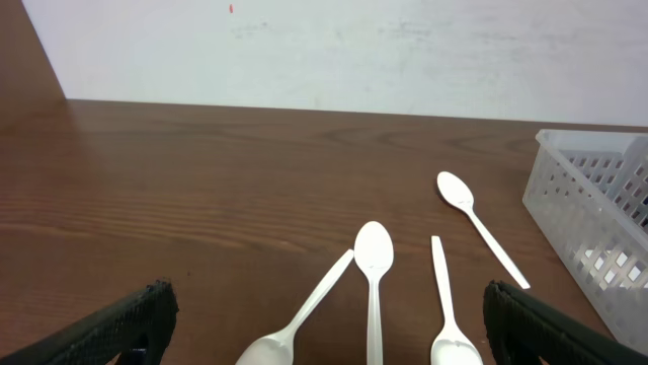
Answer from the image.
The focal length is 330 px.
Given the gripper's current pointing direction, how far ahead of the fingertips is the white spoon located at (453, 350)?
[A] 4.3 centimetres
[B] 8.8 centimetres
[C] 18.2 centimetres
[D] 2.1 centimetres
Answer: B
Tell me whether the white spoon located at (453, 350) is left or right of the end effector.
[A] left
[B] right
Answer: B
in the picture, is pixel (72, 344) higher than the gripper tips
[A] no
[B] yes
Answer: A
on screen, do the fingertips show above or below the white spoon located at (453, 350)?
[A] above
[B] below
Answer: A
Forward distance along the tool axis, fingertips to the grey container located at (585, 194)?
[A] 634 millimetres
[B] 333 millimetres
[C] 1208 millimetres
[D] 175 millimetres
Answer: D
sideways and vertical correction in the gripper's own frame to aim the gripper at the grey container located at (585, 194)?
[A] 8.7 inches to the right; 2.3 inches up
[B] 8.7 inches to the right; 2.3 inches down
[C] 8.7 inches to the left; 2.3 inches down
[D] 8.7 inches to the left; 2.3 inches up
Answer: B
